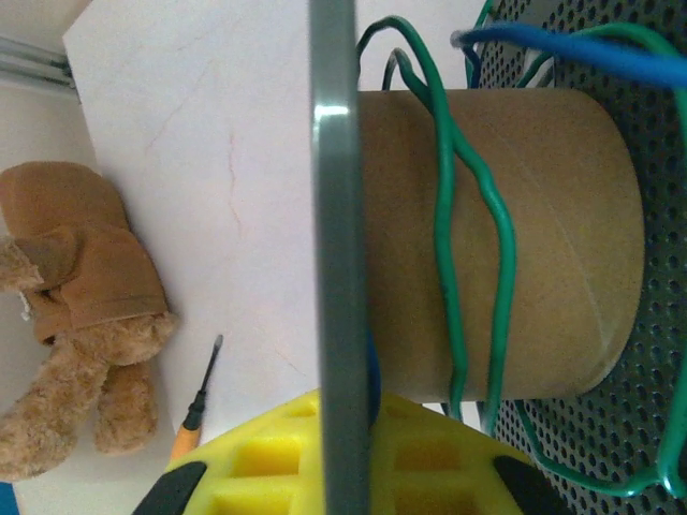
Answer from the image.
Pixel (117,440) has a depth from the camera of 41.9 cm.
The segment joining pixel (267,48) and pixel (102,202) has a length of 23.2 cm.
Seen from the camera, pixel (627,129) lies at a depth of 9.3 cm.
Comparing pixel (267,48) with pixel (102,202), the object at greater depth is pixel (102,202).
